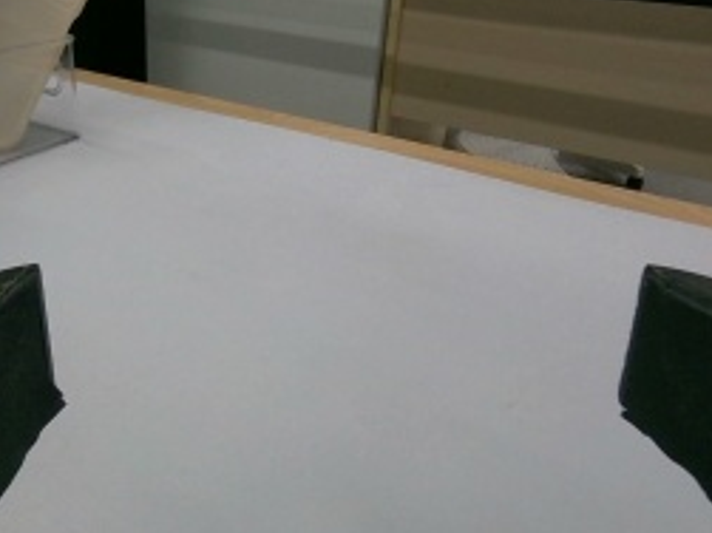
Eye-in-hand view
* **point (x=441, y=92) distance to camera:** 59.1 in
* **point (x=319, y=109) distance to camera:** 63.5 in
* **point (x=526, y=341) distance to camera:** 10.8 in
* **point (x=670, y=208) distance to camera:** 18.1 in
* **point (x=469, y=500) distance to camera:** 7.8 in
